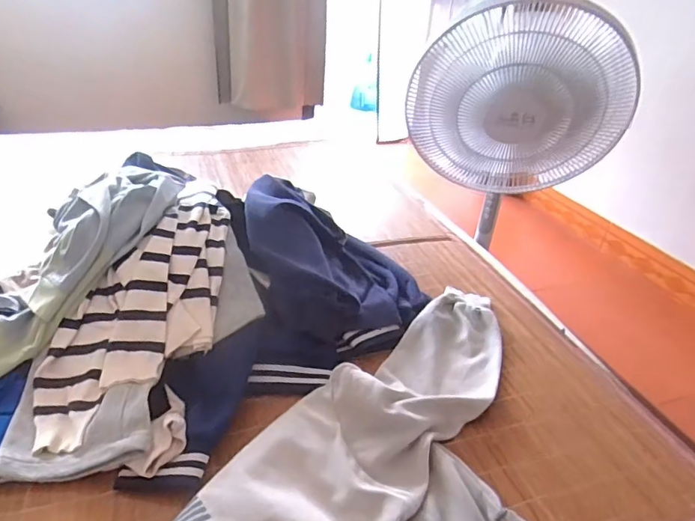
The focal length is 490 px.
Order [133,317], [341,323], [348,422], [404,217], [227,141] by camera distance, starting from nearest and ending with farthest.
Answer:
[348,422] → [133,317] → [341,323] → [404,217] → [227,141]

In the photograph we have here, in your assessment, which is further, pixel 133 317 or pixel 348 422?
pixel 133 317

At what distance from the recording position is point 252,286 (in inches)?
31.34

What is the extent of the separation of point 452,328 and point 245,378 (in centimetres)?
36.4

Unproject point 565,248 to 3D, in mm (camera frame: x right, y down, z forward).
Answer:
(954, -54, 2206)

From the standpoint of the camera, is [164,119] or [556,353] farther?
[164,119]

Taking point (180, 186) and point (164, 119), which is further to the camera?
point (164, 119)

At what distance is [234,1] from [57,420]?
7.462 feet

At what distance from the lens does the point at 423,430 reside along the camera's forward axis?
659 millimetres

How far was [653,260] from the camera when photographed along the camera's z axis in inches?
74.34

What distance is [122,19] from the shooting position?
2380 mm

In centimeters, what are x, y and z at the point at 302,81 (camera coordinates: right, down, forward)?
(-23.6, -93.5, 258.1)

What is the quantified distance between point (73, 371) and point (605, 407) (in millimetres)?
776

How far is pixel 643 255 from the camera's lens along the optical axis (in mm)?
1908

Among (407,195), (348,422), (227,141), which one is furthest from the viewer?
(227,141)

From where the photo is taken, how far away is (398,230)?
3.920 ft

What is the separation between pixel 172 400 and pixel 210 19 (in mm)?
2287

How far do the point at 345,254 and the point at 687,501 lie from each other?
65.4 centimetres

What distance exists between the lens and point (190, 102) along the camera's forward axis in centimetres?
265.1

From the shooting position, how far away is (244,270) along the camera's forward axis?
80.7cm

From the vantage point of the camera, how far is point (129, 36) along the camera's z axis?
7.959 feet

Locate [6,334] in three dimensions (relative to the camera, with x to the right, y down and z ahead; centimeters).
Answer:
(-50.1, 10.9, 70.9)

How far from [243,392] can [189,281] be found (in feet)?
0.662
